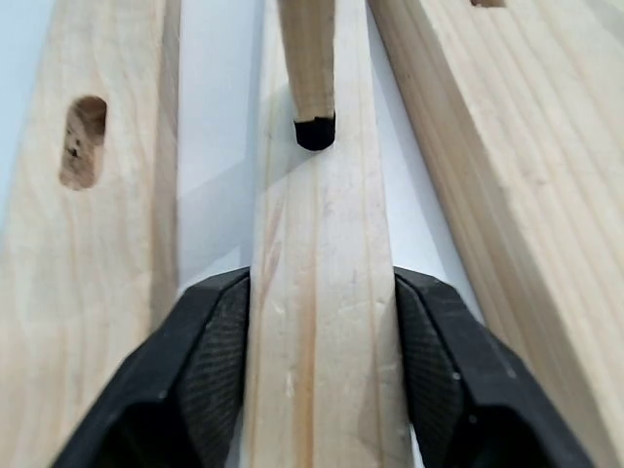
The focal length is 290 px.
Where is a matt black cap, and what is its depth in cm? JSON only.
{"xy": [314, 132], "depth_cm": 9.0}
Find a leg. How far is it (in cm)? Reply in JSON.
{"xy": [307, 49], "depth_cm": 6.5}
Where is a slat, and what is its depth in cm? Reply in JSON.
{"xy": [318, 224], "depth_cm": 8.8}
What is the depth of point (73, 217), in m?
0.089
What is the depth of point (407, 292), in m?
0.076
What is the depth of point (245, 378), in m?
0.079
